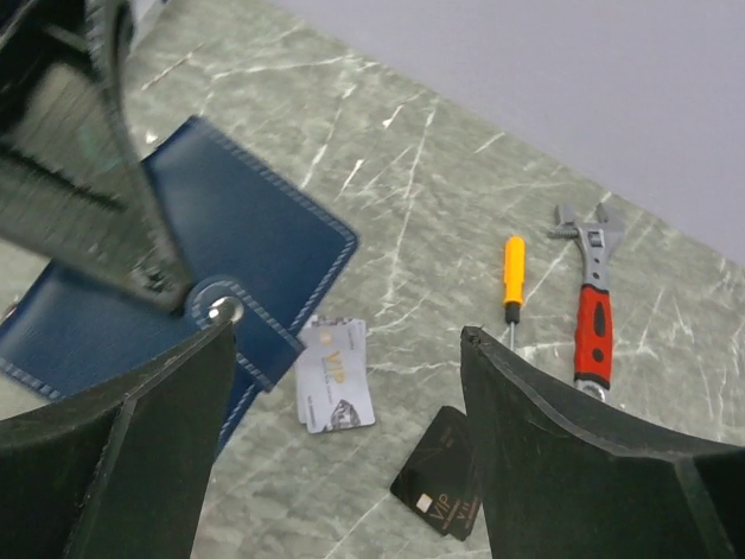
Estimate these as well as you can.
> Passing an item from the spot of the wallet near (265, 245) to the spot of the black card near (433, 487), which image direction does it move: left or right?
Right.
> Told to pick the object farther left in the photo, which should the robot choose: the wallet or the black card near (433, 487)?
The wallet.
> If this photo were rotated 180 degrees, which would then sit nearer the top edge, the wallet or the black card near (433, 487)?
The black card.
